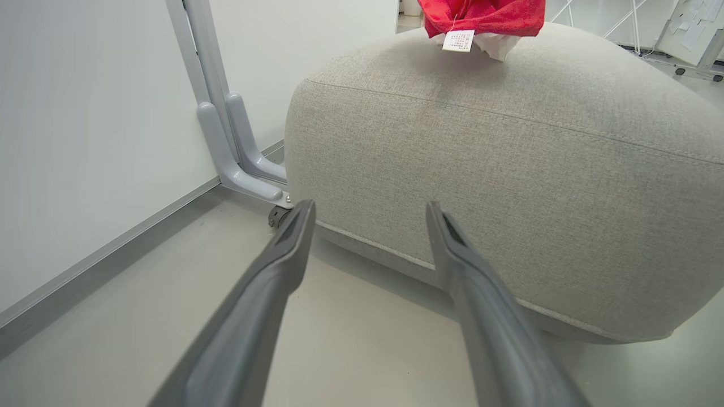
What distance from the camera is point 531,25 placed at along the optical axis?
0.252m

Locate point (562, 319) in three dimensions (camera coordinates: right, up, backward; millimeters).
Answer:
(226, -139, -306)

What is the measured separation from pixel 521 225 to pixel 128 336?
1.717 feet

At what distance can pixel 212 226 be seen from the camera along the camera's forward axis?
0.558 metres

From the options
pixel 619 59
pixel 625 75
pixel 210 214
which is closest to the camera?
pixel 625 75

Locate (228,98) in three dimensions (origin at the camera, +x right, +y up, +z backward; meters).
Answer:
(-0.267, 0.195, -0.549)

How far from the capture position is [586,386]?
0.343 meters

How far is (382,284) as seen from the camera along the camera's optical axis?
0.470m

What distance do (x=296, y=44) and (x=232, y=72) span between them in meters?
0.207

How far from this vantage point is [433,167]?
0.296 metres

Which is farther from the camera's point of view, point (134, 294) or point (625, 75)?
point (134, 294)

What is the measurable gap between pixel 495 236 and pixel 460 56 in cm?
21.4

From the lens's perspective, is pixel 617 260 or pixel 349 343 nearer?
pixel 617 260

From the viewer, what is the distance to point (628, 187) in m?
0.230

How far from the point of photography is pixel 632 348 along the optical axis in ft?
1.239

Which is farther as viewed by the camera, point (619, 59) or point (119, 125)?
point (119, 125)

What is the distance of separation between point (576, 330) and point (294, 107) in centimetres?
44.7

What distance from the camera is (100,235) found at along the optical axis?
0.414 m

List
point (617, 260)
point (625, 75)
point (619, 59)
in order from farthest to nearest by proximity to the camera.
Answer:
1. point (619, 59)
2. point (625, 75)
3. point (617, 260)

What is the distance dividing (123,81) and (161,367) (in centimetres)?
40.1

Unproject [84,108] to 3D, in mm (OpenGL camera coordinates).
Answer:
(-373, 118, -352)

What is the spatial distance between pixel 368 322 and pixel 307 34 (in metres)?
0.685

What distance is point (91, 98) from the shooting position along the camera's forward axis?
35.6 cm
